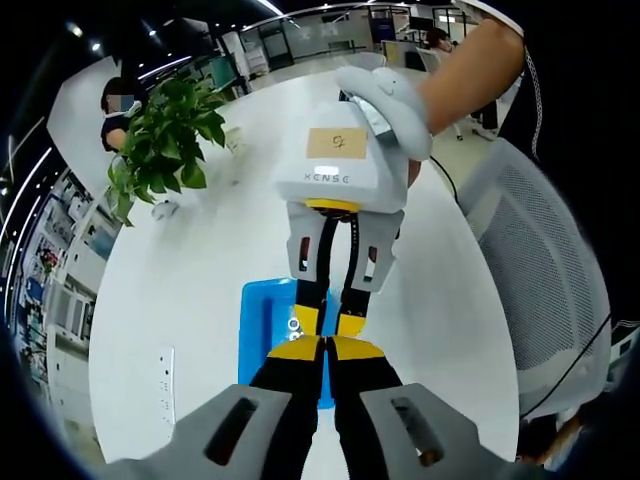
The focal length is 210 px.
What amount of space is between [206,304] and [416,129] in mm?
398

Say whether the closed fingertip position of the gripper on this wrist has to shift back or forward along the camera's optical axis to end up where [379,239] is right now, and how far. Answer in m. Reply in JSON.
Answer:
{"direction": "forward", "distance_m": 0.030}

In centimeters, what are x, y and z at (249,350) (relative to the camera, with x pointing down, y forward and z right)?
(14.6, 24.1, -9.9)

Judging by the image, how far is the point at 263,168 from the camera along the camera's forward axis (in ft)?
1.722

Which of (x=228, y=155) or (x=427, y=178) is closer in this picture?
(x=427, y=178)

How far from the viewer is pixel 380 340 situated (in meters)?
0.250

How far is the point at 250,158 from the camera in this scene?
0.574 m

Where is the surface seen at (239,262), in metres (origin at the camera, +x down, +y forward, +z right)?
(0.041, 0.370, -0.157)

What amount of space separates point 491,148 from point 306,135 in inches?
13.68

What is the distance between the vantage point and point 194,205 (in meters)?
0.515

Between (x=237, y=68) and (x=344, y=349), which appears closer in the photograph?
(x=344, y=349)

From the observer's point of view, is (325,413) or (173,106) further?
(173,106)

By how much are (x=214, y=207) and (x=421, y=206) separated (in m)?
0.475

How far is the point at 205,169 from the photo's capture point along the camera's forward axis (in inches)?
24.48

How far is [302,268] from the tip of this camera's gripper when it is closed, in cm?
6.4

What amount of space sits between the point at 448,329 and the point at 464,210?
233 mm

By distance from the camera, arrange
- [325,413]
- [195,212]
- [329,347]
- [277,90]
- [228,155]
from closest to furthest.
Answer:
1. [329,347]
2. [325,413]
3. [195,212]
4. [228,155]
5. [277,90]

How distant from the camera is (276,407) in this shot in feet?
0.153

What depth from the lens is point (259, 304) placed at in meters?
0.298

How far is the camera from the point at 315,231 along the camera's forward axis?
0.157m

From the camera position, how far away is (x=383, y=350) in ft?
0.792

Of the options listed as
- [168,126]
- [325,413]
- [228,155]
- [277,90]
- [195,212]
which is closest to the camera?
[325,413]

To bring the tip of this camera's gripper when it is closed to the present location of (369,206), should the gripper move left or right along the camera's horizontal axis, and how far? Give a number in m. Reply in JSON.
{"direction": "right", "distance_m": 0.018}

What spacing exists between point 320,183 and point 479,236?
0.382 m

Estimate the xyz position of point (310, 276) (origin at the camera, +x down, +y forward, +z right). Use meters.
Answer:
(0.028, 0.161, -0.011)

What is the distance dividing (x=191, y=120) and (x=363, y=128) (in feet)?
1.467

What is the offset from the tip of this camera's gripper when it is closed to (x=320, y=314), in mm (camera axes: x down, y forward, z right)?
(1, 47, -6)
